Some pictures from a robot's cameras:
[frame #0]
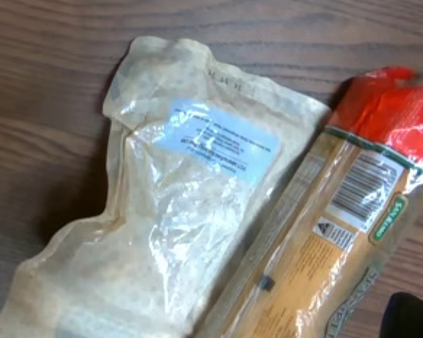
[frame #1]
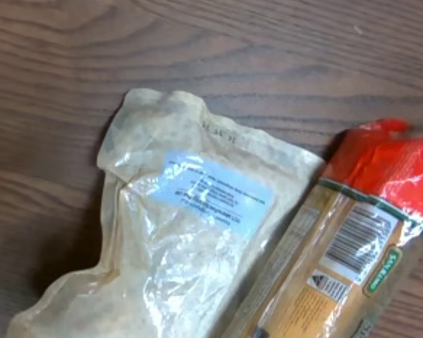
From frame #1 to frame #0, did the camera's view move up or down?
down
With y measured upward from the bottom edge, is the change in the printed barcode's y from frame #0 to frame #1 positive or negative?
negative
